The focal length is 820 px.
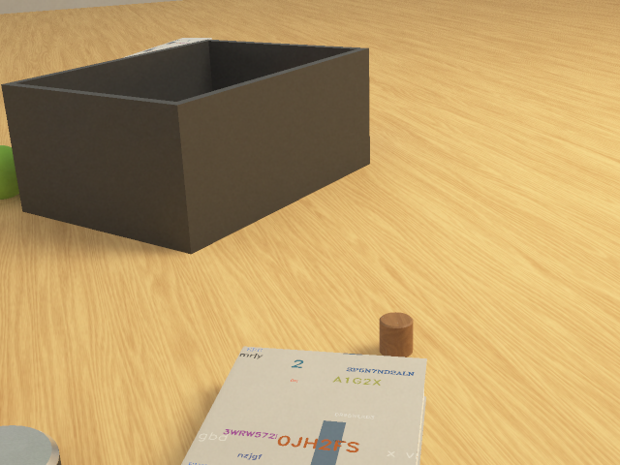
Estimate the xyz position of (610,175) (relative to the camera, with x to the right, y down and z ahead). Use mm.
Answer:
(407, -77, 1133)

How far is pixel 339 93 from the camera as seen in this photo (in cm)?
112.3

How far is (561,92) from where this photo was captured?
1.639m

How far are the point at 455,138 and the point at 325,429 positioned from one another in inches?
34.83

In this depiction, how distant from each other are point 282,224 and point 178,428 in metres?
0.430

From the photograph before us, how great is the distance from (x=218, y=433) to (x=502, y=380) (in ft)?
0.794

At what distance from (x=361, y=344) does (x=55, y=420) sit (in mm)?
262

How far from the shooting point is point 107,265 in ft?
2.946

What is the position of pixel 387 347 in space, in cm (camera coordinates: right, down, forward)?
(6.5, 9.6, 68.8)

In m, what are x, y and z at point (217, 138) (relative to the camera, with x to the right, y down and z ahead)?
(-0.104, -0.107, 0.924)

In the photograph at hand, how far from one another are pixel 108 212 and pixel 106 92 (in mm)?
248

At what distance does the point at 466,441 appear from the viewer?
1.910ft

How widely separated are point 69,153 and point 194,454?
568 mm

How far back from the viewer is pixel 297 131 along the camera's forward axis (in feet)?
3.462

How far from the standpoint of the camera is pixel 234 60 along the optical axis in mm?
1293

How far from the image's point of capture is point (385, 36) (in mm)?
2473

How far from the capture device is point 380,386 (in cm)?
58.9

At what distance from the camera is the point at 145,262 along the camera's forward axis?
0.905m
